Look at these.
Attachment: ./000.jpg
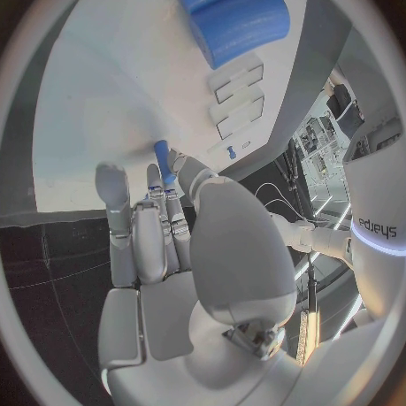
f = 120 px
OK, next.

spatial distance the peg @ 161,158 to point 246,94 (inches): 4.3
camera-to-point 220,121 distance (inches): 4.8
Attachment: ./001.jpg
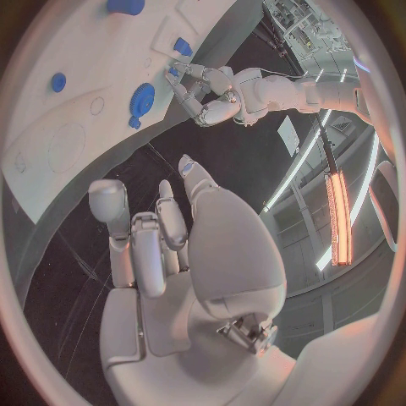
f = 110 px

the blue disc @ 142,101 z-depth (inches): 6.4
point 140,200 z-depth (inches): 28.0
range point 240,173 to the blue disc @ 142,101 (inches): 36.4
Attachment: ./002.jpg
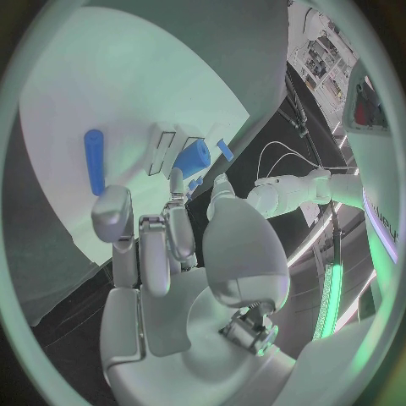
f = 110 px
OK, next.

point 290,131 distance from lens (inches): 18.3
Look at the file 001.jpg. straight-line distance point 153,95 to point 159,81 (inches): 1.3
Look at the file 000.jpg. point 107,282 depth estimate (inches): 18.9
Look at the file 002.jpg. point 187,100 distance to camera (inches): 4.0
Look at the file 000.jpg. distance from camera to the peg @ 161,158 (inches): 4.7
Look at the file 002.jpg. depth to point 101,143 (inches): 2.5
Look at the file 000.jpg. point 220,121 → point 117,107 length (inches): 4.1
